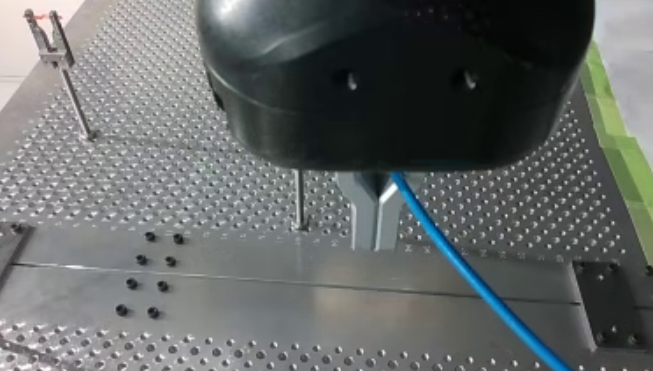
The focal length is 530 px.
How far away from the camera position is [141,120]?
710mm

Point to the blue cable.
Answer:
(485, 289)

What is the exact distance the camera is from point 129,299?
0.521 metres

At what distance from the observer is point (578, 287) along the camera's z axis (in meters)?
0.534

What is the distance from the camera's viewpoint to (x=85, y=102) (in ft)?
2.403

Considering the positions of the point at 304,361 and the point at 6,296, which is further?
the point at 6,296

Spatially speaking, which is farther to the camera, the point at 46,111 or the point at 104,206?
the point at 46,111

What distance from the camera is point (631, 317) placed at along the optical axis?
1.683 feet

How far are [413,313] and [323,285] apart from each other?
9.3 cm

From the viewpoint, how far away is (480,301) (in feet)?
1.718

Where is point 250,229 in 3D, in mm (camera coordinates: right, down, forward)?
(-84, 48, 586)

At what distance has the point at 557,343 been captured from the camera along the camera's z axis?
0.494m

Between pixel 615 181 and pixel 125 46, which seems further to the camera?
pixel 125 46

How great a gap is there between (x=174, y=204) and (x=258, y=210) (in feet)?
0.315

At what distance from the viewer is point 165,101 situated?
29.16 inches

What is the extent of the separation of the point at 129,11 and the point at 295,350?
0.674 m

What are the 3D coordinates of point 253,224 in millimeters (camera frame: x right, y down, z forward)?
(-81, 43, 592)

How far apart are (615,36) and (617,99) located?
0.593 feet
